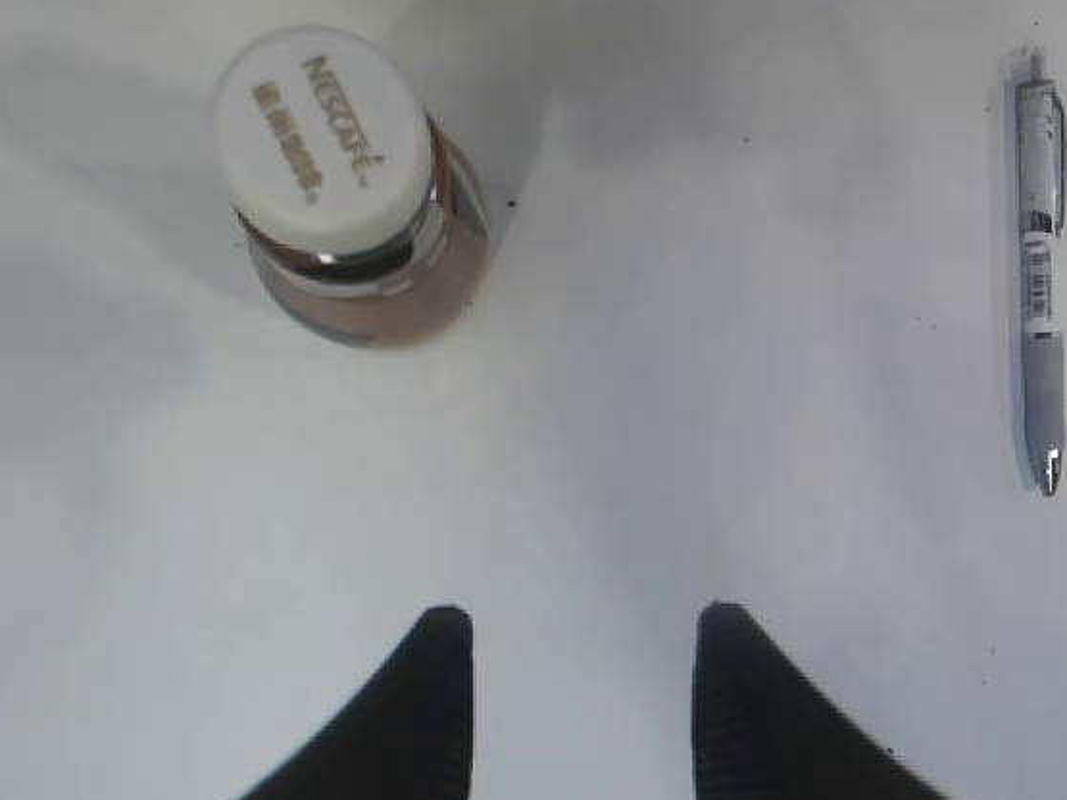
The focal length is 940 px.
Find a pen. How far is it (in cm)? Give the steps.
Pixel: (1039, 108)
Edge pixels: (1042, 54), (1042, 483)
Size in pixels = 483 - 54 = 429 px
True size ≈ 14.5 cm
Distance = focal length · true size / size in pixels = 940 · 14.5 / 429 = 31.8 cm
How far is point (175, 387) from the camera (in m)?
0.296
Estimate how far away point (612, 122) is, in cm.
30.7
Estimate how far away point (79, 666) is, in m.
0.298
